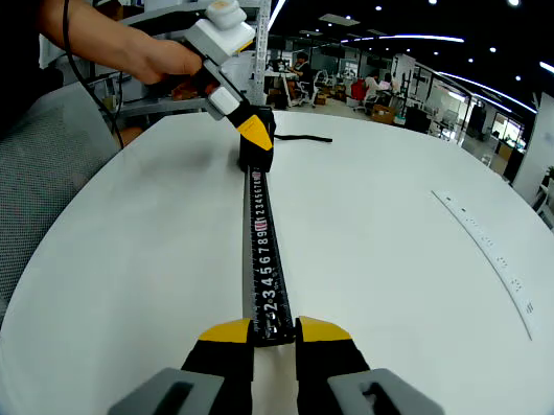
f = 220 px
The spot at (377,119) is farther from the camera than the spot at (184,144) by 3.60m.
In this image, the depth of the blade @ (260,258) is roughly 0.16m.
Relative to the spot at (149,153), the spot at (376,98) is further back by 3.87m.
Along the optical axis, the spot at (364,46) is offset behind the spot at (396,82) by 0.65m.
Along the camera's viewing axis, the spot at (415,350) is 0.11m out.
